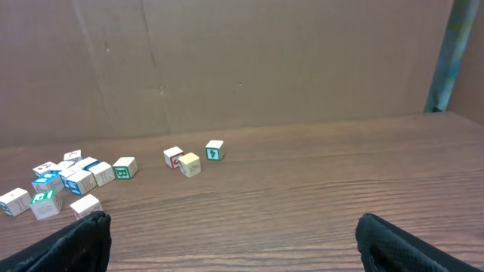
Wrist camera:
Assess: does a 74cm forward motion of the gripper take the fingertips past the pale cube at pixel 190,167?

yes

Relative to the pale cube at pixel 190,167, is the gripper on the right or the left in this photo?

right

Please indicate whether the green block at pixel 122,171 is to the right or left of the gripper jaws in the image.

left

